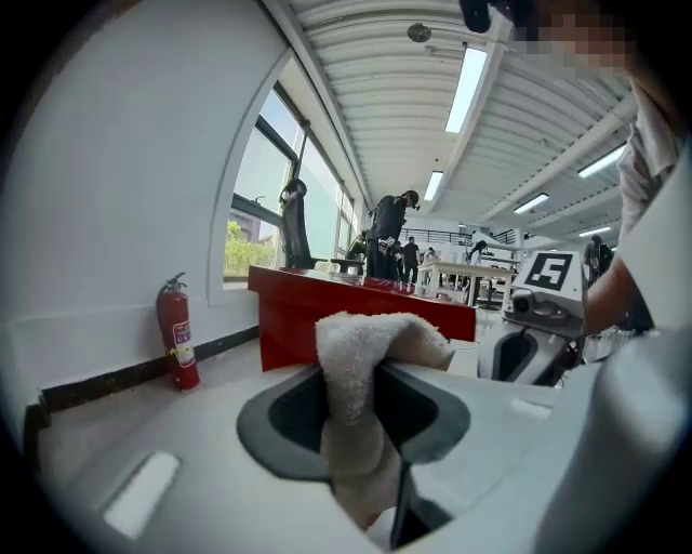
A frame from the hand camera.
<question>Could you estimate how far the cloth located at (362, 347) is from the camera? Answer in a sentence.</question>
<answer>I'd say 83 mm.</answer>
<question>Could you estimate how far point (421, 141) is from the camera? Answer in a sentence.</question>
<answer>I'd say 2140 mm.</answer>
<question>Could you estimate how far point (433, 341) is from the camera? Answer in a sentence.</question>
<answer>I'd say 92 mm.</answer>
